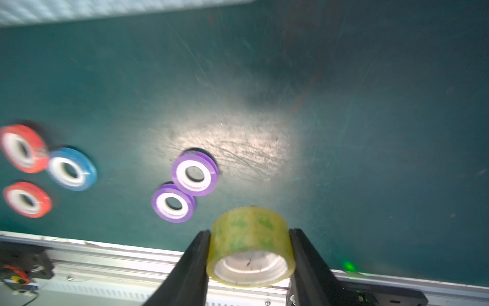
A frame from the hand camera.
camera depth of the purple roll at 191,158 ... 8 in
estimated width of the purple roll at 191,158 ... 2 in
camera-to-back yellowish roll at 248,236 distance ... 3 in
